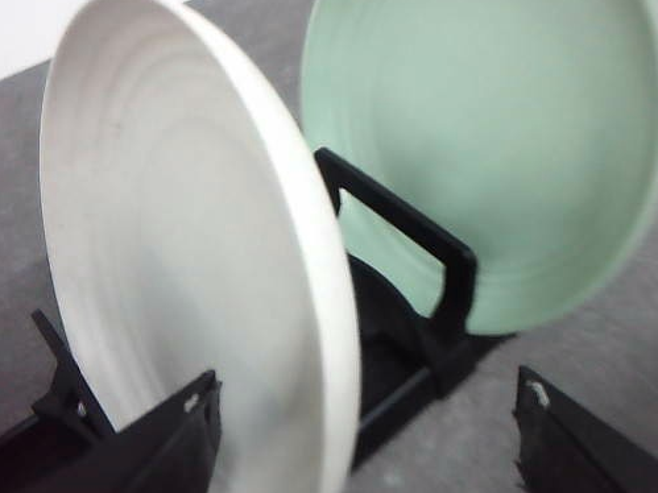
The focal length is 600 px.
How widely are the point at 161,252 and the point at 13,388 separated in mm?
130

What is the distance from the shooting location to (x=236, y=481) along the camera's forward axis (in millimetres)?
225

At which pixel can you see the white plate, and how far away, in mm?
[193, 272], 244 mm

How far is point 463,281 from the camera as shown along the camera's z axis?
0.259 m

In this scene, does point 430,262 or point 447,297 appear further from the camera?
point 430,262

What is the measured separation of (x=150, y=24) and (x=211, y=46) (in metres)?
0.069

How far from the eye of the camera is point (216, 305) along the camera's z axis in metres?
0.234

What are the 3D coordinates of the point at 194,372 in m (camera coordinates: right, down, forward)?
(-0.055, 0.052, 0.253)

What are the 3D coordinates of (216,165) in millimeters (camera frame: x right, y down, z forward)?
(-40, -29, 217)

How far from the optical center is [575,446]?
9.3 centimetres

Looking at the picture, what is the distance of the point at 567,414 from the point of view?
0.337ft

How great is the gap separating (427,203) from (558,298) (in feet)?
0.304

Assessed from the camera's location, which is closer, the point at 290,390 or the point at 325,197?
the point at 325,197

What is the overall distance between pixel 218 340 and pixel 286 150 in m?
0.113

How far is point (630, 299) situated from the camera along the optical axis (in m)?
0.311

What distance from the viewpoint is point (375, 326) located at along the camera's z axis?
0.296 metres

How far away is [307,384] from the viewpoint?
19.3 centimetres
